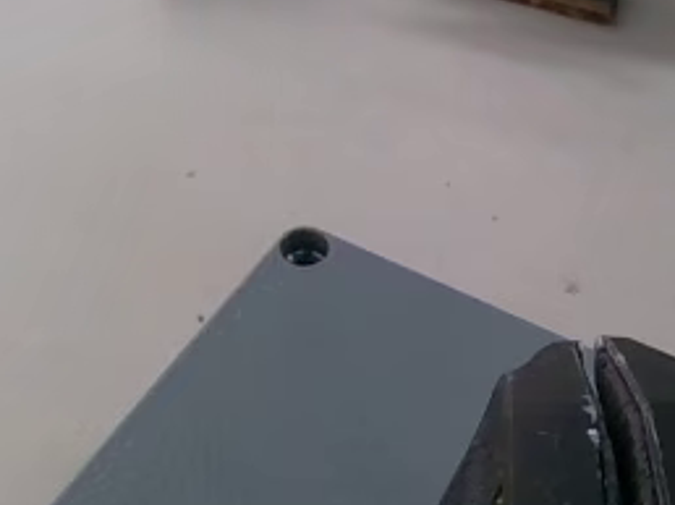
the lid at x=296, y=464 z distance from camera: 5.6 in
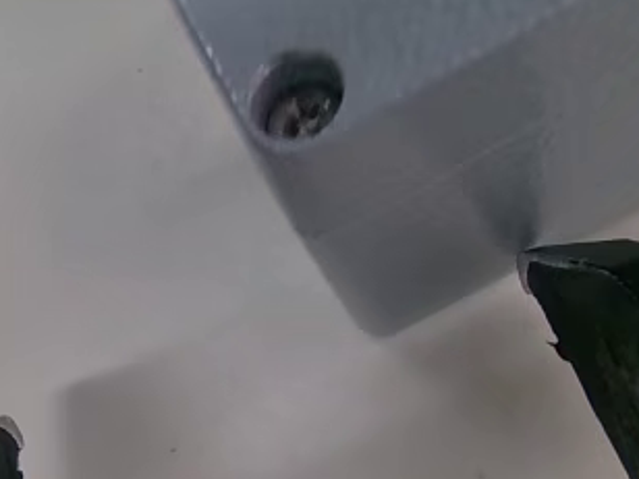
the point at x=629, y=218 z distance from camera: 4.4 in
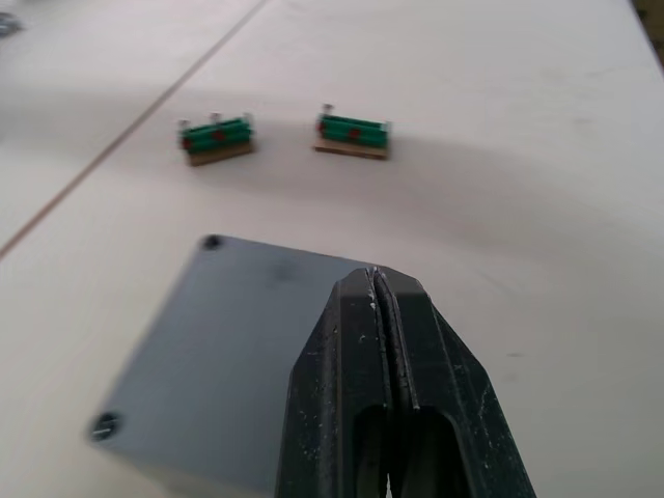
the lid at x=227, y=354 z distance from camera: 4.8 in
